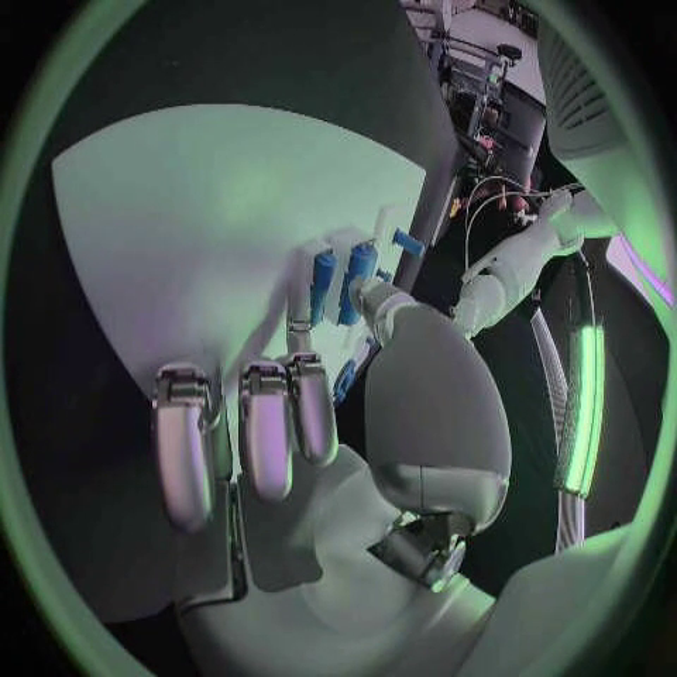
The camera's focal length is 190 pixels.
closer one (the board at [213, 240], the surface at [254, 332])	board at [213, 240]
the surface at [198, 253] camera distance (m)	0.068
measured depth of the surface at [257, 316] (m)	0.117
